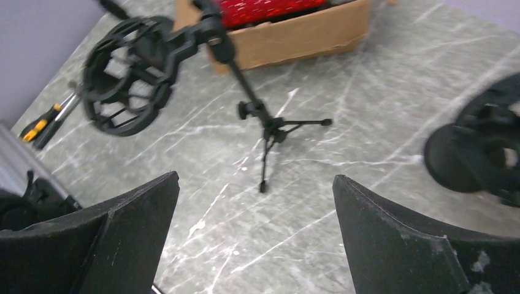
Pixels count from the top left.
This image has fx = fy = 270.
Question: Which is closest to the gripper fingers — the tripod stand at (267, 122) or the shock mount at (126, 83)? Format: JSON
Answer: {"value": "shock mount"}

